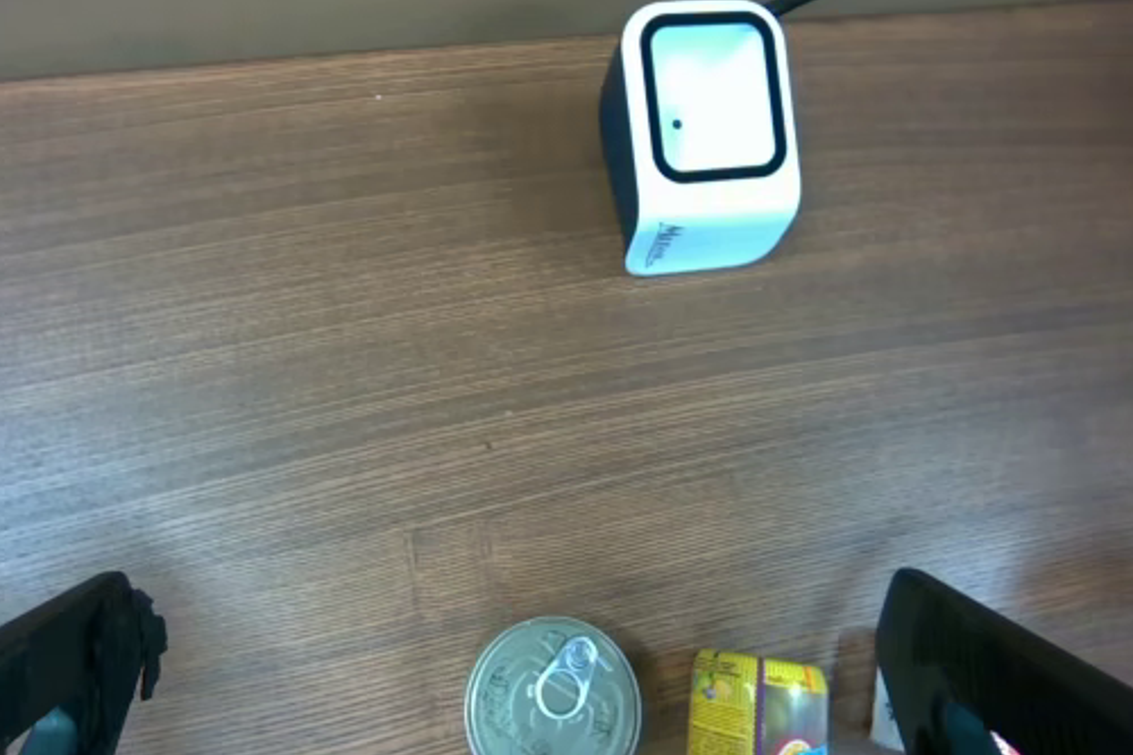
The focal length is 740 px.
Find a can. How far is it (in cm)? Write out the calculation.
Location: (554, 703)
Endpoints: (467, 686), (635, 686)
Size in the image = 635 - 467 = 168 px
True size ~ 7.2 cm
Distance from the camera = focal length * true size / size in the image = 740 * 7.2 / 168 = 31.7 cm
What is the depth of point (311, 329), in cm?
38.5
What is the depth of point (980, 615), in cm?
7.8
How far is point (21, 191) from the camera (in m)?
0.39
